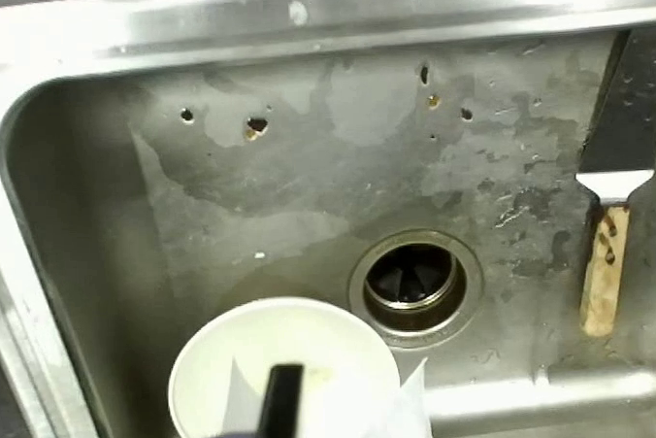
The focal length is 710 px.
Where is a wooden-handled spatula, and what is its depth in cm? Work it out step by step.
Position in the image: (605, 265)
Edges: (579, 171), (638, 187)
Size in the image = √((638 − 579)² + (187 − 171)²) = 61 px
Actual size ≈ 4.8 cm
Distance from the camera = focal length × actual size ÷ size in the image = 710 × 4.8 ÷ 61 = 55.9 cm
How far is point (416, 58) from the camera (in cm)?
48.6
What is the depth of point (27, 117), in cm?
39.0
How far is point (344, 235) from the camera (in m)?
0.560
